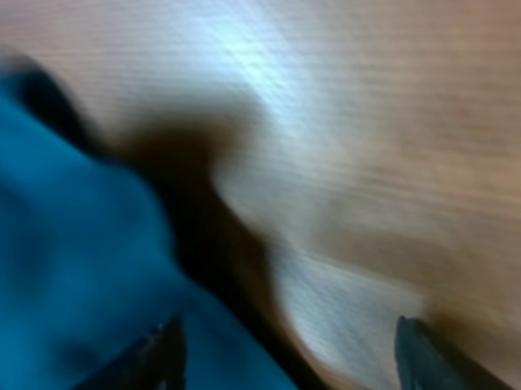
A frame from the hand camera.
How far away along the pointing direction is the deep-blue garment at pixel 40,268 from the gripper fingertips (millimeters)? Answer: It's 47 mm.
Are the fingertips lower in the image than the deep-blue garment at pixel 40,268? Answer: Yes.
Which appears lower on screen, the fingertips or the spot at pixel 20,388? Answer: In the frame, the spot at pixel 20,388 appears lower than the fingertips.
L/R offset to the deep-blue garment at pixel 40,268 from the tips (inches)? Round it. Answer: Something like 4 in left.
